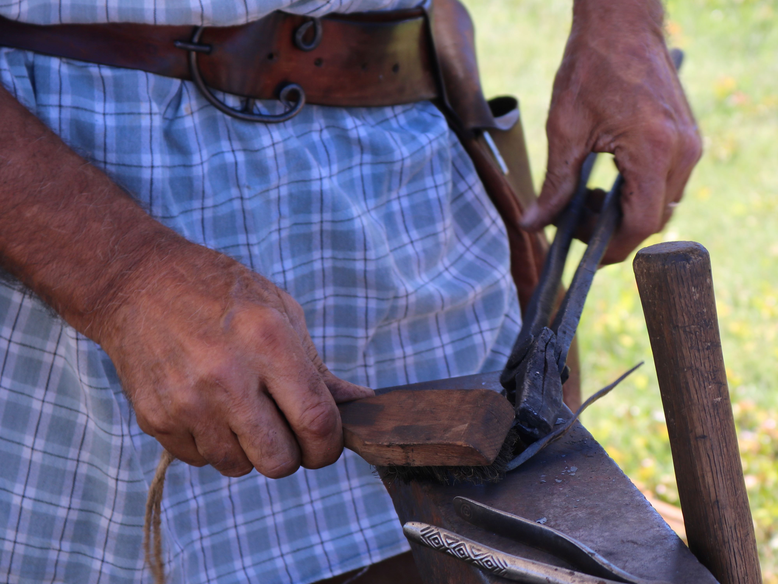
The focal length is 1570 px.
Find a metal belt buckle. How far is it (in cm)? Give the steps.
Location: (285, 91)
Edge pixels: (190, 78), (319, 43)
Apparent size = √((319 - 190)² + (78 - 43)²) = 134 px
Real size ≈ 6.3 cm
Distance = focal length × real size / apparent size = 1570 × 6.3 / 134 = 73.8 cm
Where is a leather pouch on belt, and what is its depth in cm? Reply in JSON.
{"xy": [491, 154], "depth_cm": 86.0}
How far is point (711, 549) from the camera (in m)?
0.60
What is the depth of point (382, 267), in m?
0.77
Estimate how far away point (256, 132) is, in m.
0.74
